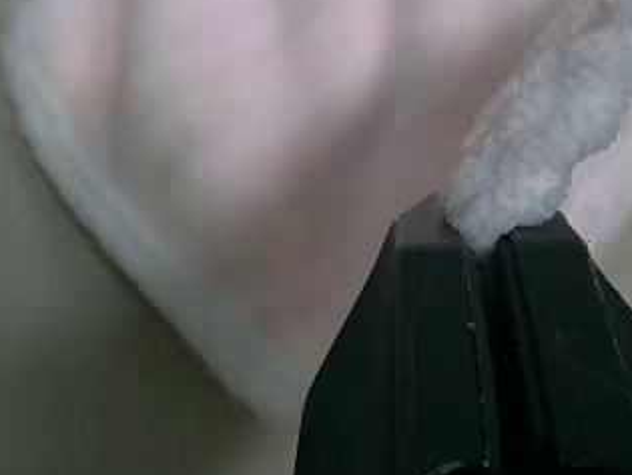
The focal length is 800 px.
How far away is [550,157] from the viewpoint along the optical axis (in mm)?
83

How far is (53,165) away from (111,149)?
0.53 inches

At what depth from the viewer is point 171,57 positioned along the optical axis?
0.20 m

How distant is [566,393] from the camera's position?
0.06 metres

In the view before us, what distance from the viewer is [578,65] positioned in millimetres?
87

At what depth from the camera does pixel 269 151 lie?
191 millimetres

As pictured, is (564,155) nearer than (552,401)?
No

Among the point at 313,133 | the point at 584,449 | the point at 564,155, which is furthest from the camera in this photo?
the point at 313,133

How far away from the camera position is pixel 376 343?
0.07m

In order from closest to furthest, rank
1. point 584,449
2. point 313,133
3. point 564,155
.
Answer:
1. point 584,449
2. point 564,155
3. point 313,133

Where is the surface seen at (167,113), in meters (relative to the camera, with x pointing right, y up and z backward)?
(-0.036, 0.031, -0.196)

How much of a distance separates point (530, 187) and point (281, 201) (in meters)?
0.11

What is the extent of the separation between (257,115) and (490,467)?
0.15m

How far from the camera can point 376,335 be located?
0.07 metres

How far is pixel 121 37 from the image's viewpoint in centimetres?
20.7

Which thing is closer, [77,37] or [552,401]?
[552,401]

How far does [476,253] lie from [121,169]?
0.425 ft

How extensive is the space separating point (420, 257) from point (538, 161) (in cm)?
1.9

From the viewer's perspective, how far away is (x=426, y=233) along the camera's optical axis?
79mm

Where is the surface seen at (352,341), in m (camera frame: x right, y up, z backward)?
(0.003, -0.009, -0.071)

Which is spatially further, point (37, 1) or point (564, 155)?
point (37, 1)

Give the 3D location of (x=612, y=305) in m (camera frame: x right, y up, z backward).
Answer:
(0.027, -0.006, -0.070)
